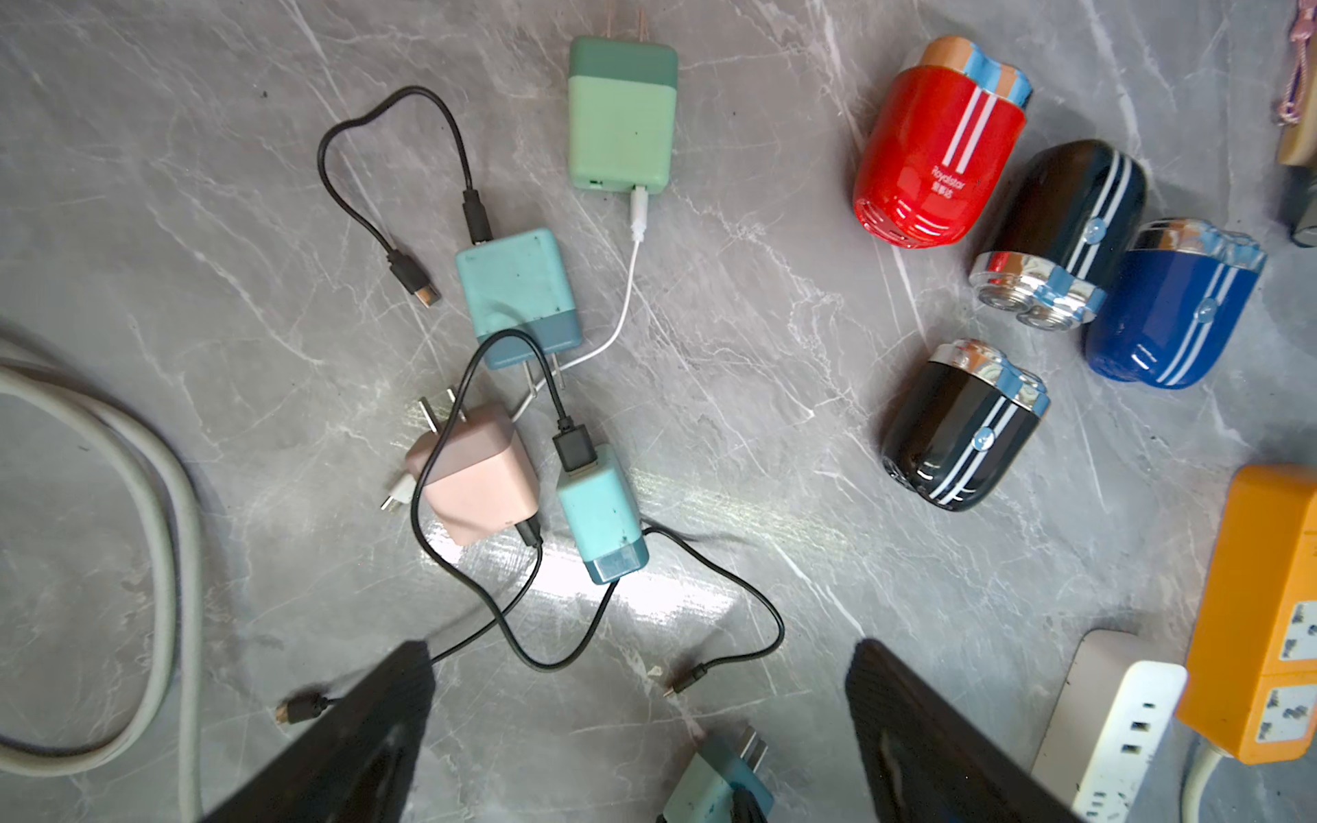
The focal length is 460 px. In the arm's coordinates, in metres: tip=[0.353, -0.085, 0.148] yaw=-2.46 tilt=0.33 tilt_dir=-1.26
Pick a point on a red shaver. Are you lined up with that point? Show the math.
Red shaver: pixel (933, 149)
Going straight down, the gripper lands at: (616, 498)
Gap right in the picture ≈ 0.129 m
Gap up in the picture ≈ 0.129 m
Picture right, in the arm's axes = (cos(yaw), sin(yaw)) = (cos(-2.46), sin(-2.46)) = (-0.777, -0.630)
Picture up, in the arm's axes = (-sin(yaw), cos(yaw)) = (0.630, -0.777)
Move = gap right × picture right + gap up × picture up = 0.129 × (-0.777, -0.630) + 0.129 × (0.630, -0.777) = (-0.019, -0.182) m
Goal = tip + move = (0.353, -0.085) + (-0.019, -0.182) = (0.334, -0.267) m
Distance to move = √((-0.019)² + (-0.182)²) = 0.183 m
Lined up (within 0.02 m)? 0.183 ≥ 0.02, so no
